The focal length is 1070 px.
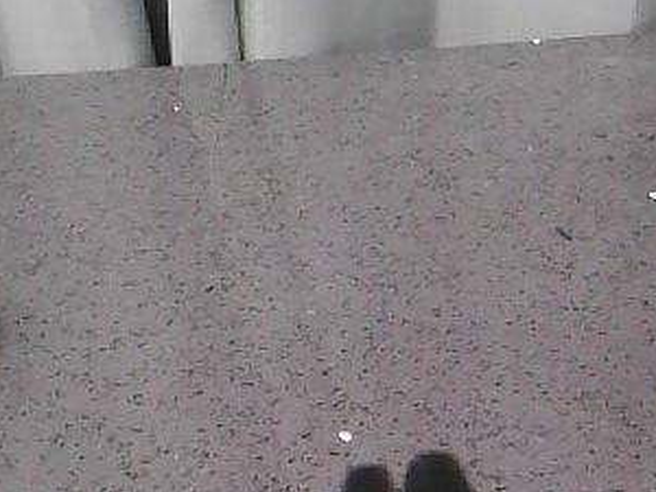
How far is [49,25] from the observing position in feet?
2.10

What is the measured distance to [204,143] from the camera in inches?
22.74

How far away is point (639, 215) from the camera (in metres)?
0.50

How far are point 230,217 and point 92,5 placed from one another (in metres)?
0.18

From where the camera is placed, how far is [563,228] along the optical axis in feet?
1.62

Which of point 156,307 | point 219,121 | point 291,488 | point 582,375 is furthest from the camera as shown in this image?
point 219,121

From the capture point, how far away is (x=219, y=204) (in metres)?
0.53

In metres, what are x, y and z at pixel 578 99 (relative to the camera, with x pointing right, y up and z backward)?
(0.137, 0.080, -0.584)

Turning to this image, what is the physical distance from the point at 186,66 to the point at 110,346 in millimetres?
240

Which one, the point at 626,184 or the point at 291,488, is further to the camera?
the point at 626,184

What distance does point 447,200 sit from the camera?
520mm

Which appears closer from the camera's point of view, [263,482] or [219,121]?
[263,482]

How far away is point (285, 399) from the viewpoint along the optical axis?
1.390 ft

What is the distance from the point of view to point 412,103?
592 millimetres

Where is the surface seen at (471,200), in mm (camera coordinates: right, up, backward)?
(70, 22, -519)

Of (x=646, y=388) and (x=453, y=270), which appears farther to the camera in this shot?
(x=453, y=270)

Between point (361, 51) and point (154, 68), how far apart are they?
127mm

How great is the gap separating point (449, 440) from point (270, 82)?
0.29 m

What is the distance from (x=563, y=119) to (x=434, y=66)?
0.09 meters

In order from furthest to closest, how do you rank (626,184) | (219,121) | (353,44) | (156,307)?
(353,44) → (219,121) → (626,184) → (156,307)

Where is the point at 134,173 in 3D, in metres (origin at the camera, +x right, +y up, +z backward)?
(-0.099, 0.037, -0.558)

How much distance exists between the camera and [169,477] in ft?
1.30

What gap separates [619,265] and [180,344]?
19.4 cm
